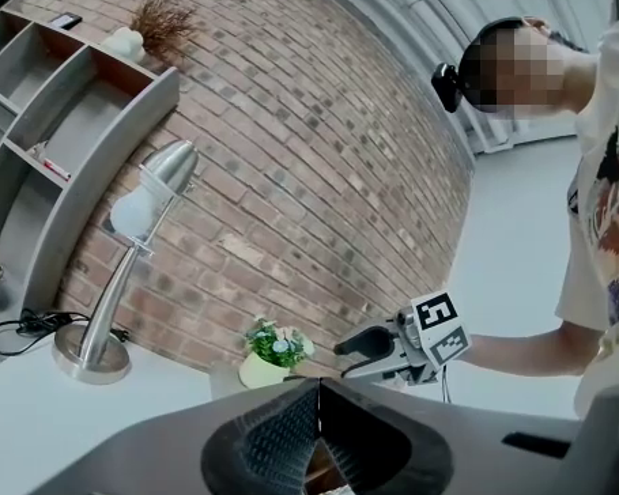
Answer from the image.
> Give me the direct distance from point (306, 261) to point (427, 158). In cm, please. Reply in plain English.
approx 89.4 centimetres
> Need to know how much deeper point (391, 113) is than point (221, 320). In cm, please. Reply in plain English.
Point (391, 113) is farther by 35.5 centimetres.
> Along the viewing direction, how far away is point (189, 279) (cm)? Reply in plain English.
About 47.0 centimetres from the camera.
> What's the distance to point (376, 321) from the camera position (cm)? Reply in plain English.
Somewhere near 32.3 centimetres.
> How far back from the lens is point (459, 112) (cm)? Reply in plain English.
It's roughly 124.3 centimetres from the lens.
> Give the depth of point (427, 158) relative to the camera. In cm, please. Reply in plain English.
97.9 centimetres, roughly.
> how far away is point (306, 261) from the camera in this shot
In cm, please. Reply in plain English.
The camera is 62.4 centimetres from point (306, 261).
